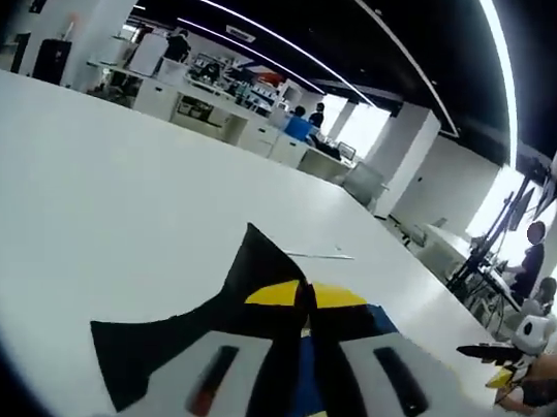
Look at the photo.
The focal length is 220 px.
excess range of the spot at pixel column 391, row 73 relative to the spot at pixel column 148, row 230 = 2.90 meters
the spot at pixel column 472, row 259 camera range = 0.68 meters
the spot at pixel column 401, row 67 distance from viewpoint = 2.74 meters
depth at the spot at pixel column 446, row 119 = 3.23 meters
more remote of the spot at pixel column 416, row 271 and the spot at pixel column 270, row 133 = The spot at pixel column 270, row 133
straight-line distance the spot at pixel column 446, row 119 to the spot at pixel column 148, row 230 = 5.05 meters
